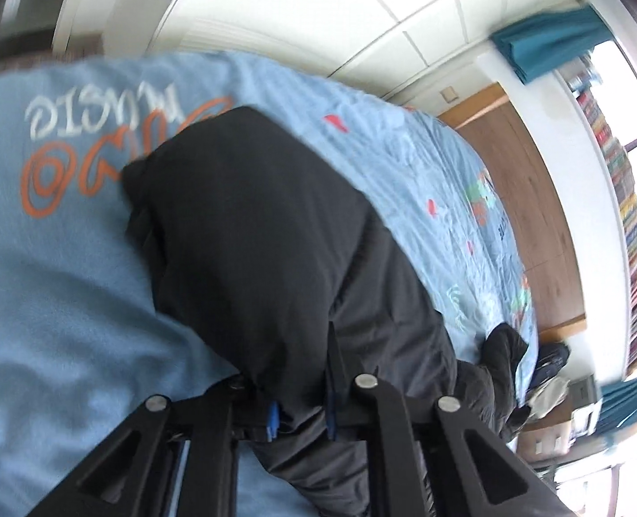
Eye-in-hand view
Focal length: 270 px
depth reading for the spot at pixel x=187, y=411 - 0.062 m
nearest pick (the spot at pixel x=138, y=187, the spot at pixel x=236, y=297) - the spot at pixel x=236, y=297
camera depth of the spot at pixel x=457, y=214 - 0.584 m
